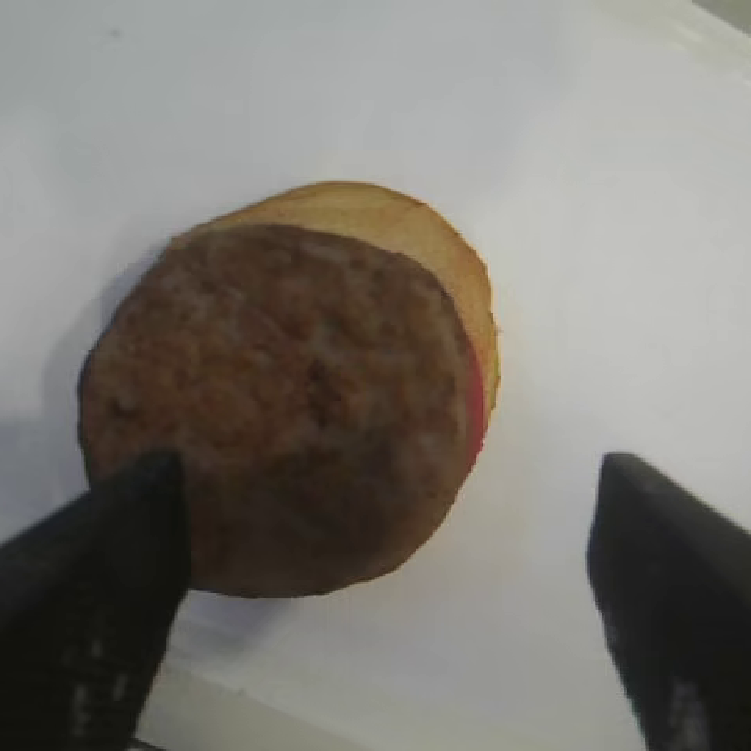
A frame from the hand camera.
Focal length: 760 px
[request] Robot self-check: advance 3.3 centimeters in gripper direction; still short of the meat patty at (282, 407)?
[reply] yep
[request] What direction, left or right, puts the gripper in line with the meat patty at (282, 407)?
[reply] left
